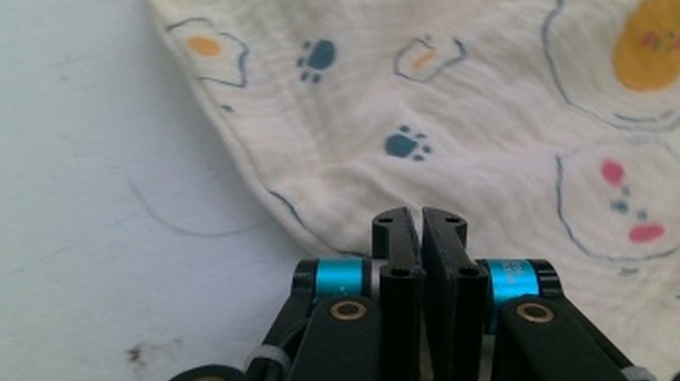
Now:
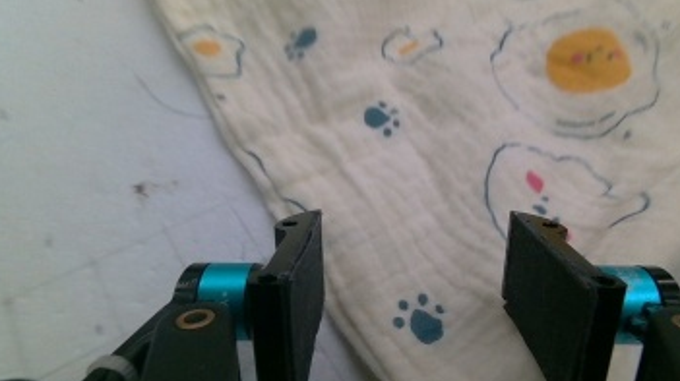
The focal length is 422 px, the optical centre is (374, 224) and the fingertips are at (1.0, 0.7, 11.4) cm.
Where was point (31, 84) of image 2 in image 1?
[7, 205]
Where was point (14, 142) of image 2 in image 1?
out of view
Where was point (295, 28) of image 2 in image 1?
[309, 36]
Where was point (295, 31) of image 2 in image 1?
[310, 42]
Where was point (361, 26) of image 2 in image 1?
[383, 37]
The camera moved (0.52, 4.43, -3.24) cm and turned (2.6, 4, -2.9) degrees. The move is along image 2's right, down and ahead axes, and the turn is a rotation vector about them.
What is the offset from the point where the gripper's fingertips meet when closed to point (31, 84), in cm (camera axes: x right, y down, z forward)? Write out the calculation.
Match in image 1: (7, 205)
Lens distortion: small
Corrected for the turn = (7, 205) rotated by (-2.6, -4, 2.9) degrees = (-46, 203)
Shift in y = 203 - 84 = 119 px
Pixels from centre = 203 - 224 = -21 px
Depth = (focal length * move down - pixels from centre * move ahead) / shift = (422 * 4.43 - (-21) * (-3.24)) / 119 = (1869.46 - 68.04) / 119 = 1801.42 / 119 = 15.1 cm
Right of the camera: about -12.4 cm
Down from the camera: about -5.1 cm
Offset = (right, down, depth) - fingertips = (-12.4, -5.1, 15.1) - (1.0, 0.7, 11.4) = (-13.4, -5.8, 3.7) cm
Between the fingers? no
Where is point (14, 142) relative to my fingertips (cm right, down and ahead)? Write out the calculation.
Match in image 1: out of view, so can't triangulate
Depth by eye: about 13.3 cm
Right of the camera: about -11.5 cm
Down from the camera: about -2.6 cm
Offset = (right, down, depth) - fingertips = (-11.5, -2.6, 13.3) - (1.0, 0.7, 11.4) = (-12.5, -3.3, 1.9) cm
Between the fingers? no
